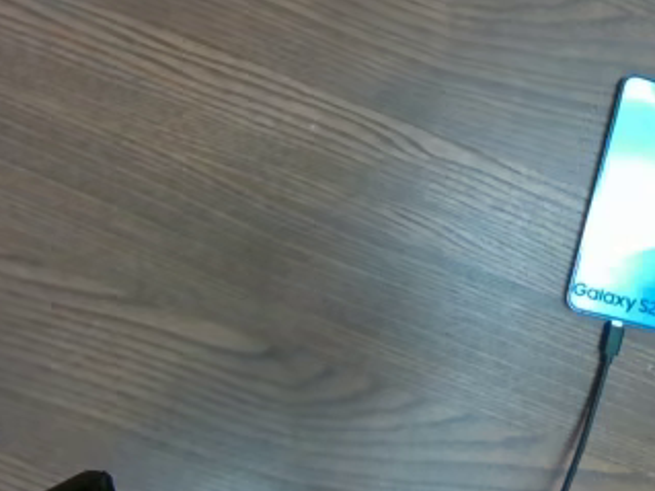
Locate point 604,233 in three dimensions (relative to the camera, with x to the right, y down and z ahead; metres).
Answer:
(0.178, -0.009, 0.409)

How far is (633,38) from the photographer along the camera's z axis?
16.33 inches

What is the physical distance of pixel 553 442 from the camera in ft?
1.36

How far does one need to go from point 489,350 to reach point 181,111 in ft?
0.80

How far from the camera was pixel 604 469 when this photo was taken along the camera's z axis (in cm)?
41.3

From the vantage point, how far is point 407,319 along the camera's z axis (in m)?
0.43

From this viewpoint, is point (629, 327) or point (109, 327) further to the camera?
point (109, 327)

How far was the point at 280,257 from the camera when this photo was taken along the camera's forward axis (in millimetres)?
433

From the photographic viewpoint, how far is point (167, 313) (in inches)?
17.28

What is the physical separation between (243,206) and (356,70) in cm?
11.1

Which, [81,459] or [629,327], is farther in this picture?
[81,459]

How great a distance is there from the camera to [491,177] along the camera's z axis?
422 millimetres

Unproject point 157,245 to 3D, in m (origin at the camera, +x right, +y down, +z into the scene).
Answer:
(-0.103, 0.001, 0.440)

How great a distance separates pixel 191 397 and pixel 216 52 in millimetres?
216

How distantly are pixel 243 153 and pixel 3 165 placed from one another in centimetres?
14.5

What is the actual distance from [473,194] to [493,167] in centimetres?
2.2

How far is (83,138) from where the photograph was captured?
44.5cm

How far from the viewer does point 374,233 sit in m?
0.43

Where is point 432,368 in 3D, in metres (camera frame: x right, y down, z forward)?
(0.068, 0.079, 0.424)

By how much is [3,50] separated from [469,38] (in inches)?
11.23
